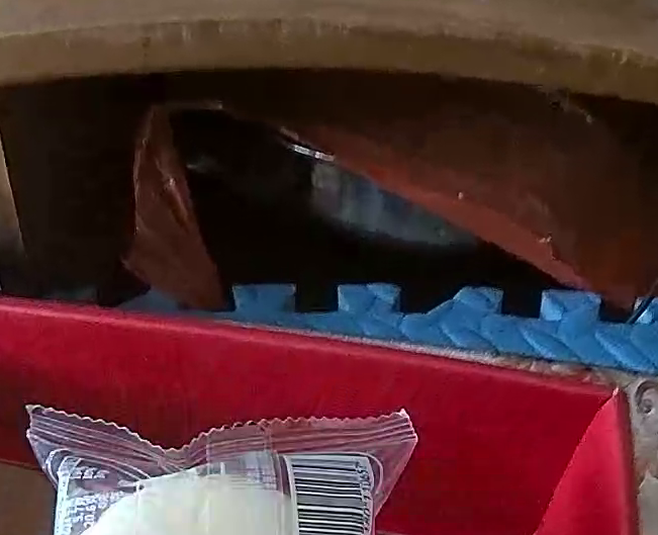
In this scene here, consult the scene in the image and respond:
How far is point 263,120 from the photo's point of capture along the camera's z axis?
0.331m

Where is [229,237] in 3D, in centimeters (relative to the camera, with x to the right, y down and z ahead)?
(-4.6, -1.5, 35.7)

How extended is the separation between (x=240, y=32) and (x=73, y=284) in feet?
0.526

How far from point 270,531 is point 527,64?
0.560 feet

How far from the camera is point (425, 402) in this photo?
7.87 inches

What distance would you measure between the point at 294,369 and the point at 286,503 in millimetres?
77

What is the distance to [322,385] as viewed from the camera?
7.95 inches

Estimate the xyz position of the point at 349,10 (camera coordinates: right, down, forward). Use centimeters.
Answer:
(0.9, -8.3, 23.2)

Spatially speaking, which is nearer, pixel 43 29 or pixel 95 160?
pixel 43 29

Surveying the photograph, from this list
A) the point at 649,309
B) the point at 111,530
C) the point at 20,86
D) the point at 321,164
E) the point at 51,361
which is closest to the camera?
the point at 111,530

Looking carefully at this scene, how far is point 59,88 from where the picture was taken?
1.008 feet

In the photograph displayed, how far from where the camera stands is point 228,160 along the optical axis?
0.344 meters

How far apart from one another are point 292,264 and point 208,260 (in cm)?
4.3

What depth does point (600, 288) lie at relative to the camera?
33.0 centimetres

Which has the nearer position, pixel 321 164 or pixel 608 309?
pixel 608 309

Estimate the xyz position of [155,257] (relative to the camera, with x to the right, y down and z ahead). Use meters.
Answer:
(-0.076, -0.005, 0.330)

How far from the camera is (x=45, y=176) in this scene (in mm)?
314

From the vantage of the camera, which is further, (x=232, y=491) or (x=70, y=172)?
(x=70, y=172)

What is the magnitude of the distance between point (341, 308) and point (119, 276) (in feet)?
0.335

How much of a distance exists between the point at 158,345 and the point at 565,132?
23.5 centimetres

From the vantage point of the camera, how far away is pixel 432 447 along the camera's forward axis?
0.681 ft

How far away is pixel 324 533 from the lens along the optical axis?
0.396 ft

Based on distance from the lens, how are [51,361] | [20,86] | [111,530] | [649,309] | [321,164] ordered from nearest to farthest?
[111,530] → [51,361] → [20,86] → [649,309] → [321,164]
